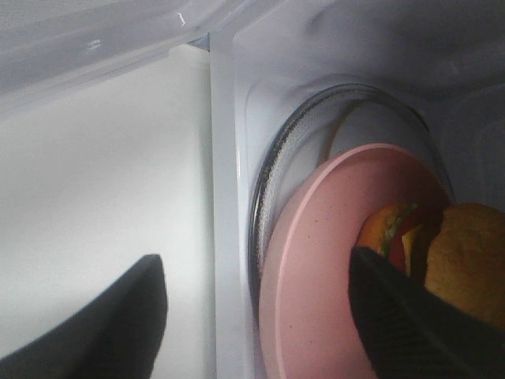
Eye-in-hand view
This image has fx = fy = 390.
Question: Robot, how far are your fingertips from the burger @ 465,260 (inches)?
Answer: 6.0 inches in a straight line.

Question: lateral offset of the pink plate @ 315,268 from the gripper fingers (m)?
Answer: Maybe 0.043 meters right.

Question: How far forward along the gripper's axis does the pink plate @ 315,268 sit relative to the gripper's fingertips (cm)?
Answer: About 11.6 centimeters along the axis.

